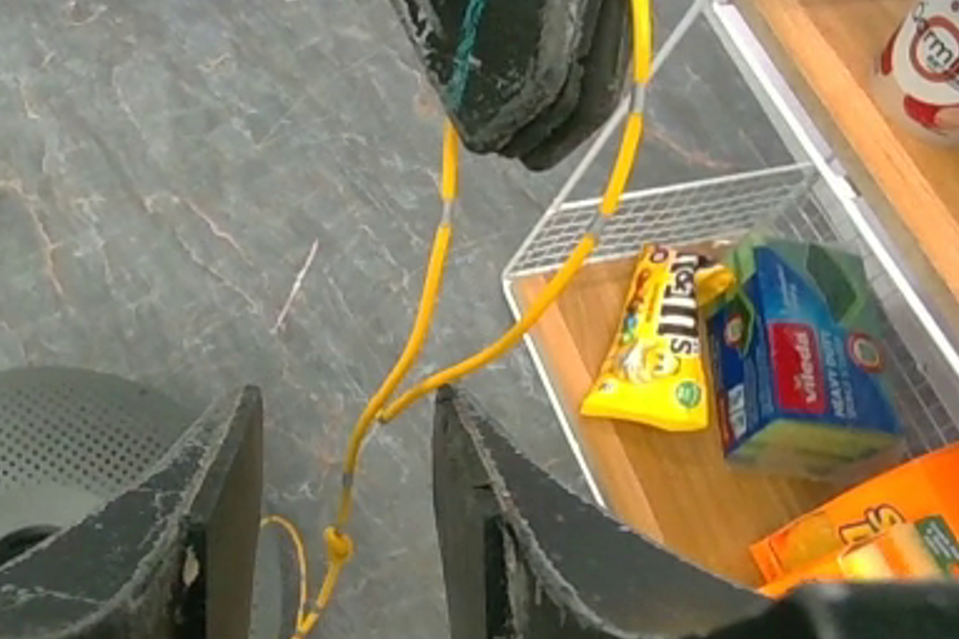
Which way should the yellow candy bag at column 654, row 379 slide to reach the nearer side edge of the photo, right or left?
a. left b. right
b.
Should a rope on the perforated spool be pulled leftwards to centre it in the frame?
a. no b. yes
a.
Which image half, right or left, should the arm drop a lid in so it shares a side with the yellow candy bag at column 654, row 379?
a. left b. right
b.
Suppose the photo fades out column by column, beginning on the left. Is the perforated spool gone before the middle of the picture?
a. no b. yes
b.
